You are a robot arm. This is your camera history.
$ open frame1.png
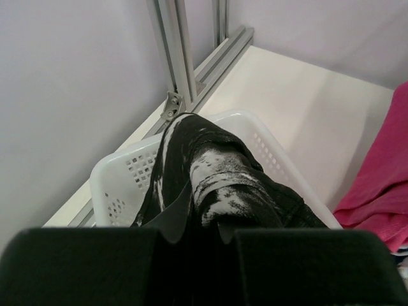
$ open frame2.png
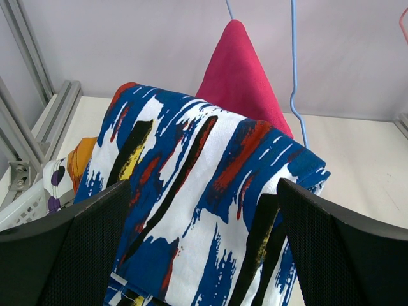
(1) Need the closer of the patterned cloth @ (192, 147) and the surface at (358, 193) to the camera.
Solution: The patterned cloth @ (192, 147).
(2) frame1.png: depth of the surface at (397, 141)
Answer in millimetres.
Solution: 303 millimeters.
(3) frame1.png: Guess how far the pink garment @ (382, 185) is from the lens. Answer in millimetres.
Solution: 276 millimeters.
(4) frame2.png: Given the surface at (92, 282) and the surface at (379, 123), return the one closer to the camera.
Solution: The surface at (92, 282).
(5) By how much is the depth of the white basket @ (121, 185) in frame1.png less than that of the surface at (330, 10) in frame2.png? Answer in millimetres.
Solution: 188 millimeters.
